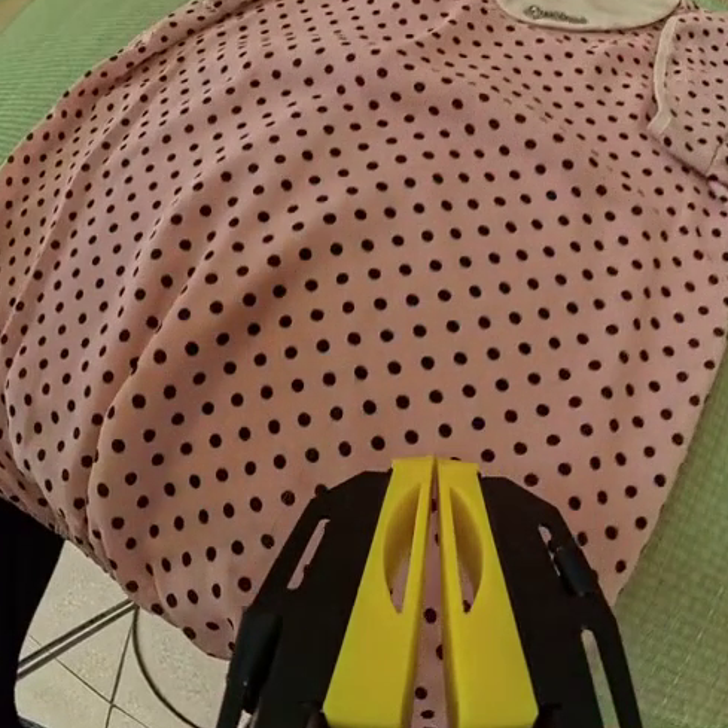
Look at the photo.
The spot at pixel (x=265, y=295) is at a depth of 217 mm.
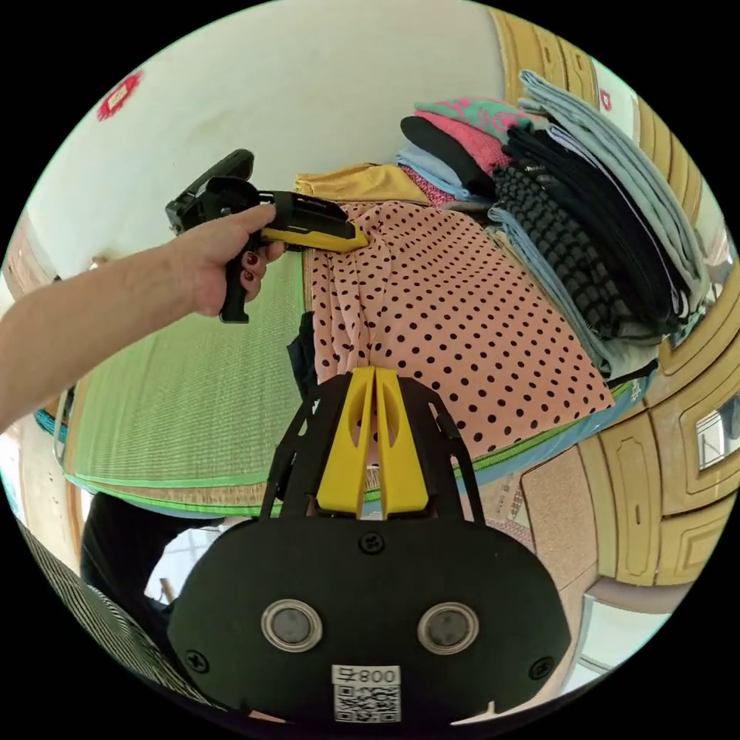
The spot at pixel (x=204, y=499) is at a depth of 199 mm.
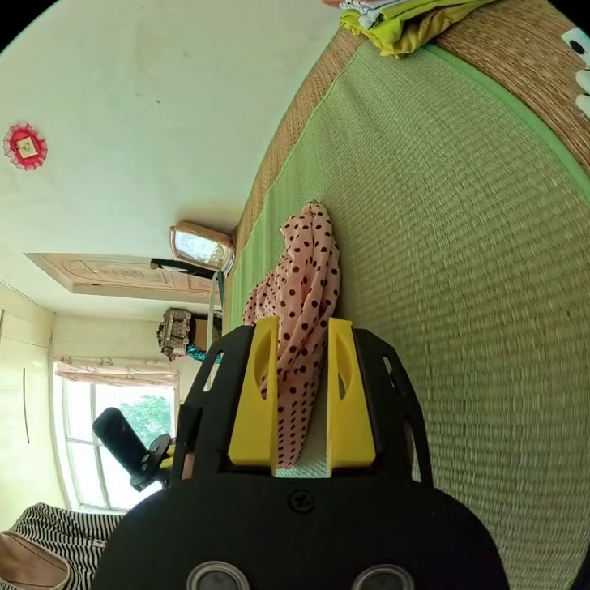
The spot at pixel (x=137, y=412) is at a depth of 2600 mm.
